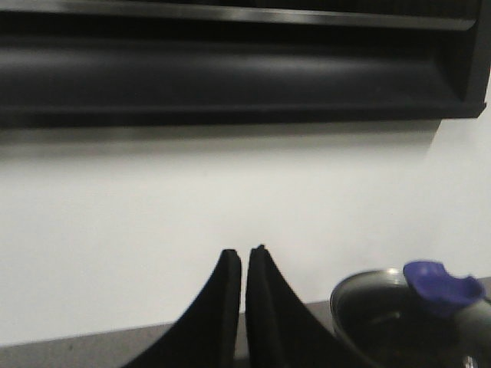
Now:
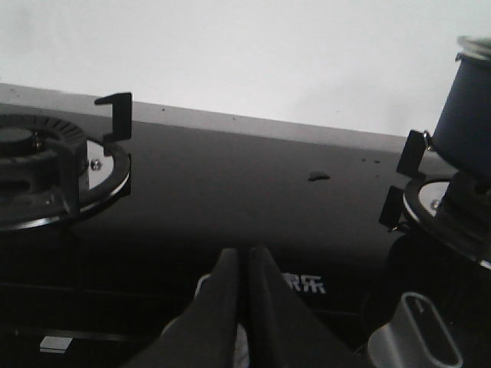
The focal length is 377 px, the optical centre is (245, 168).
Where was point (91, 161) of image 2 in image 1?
out of view
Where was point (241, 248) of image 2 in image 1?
out of view
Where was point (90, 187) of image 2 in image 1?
out of view
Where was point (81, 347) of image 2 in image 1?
out of view
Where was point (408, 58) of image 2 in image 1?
[305, 241]
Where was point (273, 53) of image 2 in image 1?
[178, 266]
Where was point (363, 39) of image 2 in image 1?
[260, 235]
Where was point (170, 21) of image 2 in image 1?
[64, 266]
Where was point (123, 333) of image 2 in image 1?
out of view
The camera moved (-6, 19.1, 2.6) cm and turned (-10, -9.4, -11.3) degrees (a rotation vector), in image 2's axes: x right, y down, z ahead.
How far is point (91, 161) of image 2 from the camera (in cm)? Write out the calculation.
Match in image 1: out of view, so can't triangulate
Depth ~ 34.0 cm
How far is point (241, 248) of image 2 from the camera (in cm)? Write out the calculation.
Match in image 1: out of view, so can't triangulate
Depth ~ 27.2 cm
